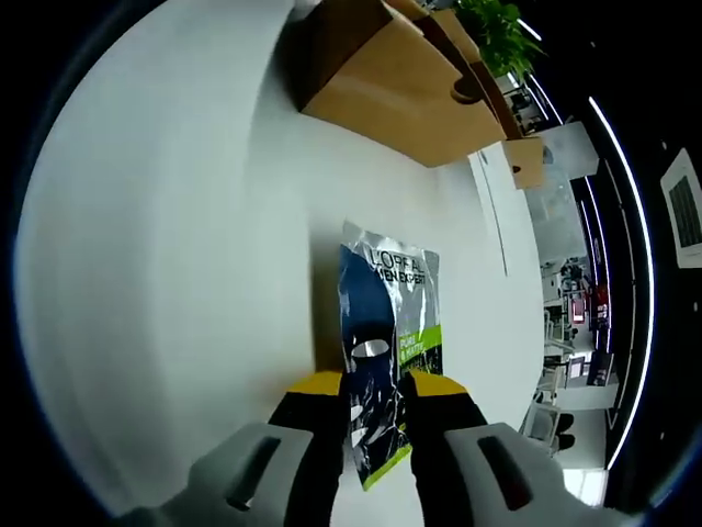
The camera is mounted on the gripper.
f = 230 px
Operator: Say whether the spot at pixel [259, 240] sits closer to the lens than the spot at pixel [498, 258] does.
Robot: yes
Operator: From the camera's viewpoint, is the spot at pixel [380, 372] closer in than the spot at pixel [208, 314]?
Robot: no
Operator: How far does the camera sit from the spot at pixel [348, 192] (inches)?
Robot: 5.7 inches
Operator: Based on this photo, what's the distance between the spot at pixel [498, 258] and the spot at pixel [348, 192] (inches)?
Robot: 11.9 inches
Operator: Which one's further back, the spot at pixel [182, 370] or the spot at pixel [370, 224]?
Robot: the spot at pixel [370, 224]
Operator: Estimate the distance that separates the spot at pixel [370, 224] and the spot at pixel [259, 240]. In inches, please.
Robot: 3.0 inches
